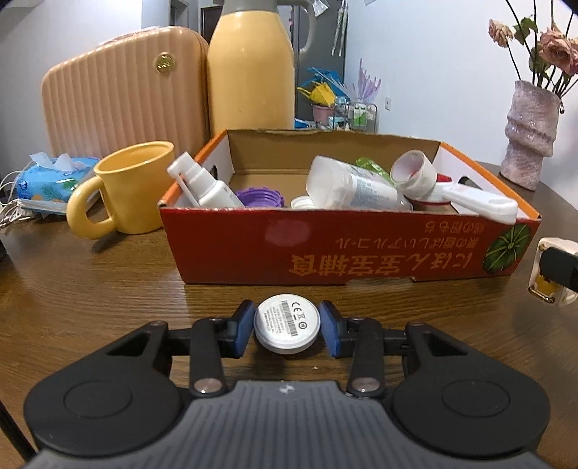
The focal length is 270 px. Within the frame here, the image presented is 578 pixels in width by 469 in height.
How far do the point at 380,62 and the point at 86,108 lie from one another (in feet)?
6.287

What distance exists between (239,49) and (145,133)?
185 mm

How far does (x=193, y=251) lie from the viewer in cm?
18.1

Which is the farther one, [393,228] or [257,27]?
[257,27]

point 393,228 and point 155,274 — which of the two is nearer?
point 393,228

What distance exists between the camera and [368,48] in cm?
171.0

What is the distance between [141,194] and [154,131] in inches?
6.70

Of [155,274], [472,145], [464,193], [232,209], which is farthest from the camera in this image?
[472,145]

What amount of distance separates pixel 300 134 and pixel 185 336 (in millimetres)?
315

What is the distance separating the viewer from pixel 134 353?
78 mm

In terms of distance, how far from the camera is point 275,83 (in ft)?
1.127

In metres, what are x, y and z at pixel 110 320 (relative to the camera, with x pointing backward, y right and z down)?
(-0.167, -0.135, 0.061)

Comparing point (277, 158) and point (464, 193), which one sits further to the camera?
point (277, 158)

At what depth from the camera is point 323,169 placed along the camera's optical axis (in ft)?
0.830

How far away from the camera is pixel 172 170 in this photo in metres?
0.180

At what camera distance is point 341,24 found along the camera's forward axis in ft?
6.827

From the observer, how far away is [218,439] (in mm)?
41

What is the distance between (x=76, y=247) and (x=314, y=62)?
2.876m

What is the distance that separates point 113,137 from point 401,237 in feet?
1.371

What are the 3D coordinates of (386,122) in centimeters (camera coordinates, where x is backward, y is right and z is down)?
(-163.2, 67.3, -80.5)

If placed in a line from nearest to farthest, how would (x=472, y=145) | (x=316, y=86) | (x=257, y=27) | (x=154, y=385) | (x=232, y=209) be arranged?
(x=154, y=385) → (x=232, y=209) → (x=257, y=27) → (x=472, y=145) → (x=316, y=86)

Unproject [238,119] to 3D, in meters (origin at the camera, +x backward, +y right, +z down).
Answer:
(-0.358, -0.071, -0.174)

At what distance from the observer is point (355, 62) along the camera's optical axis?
205.2 cm
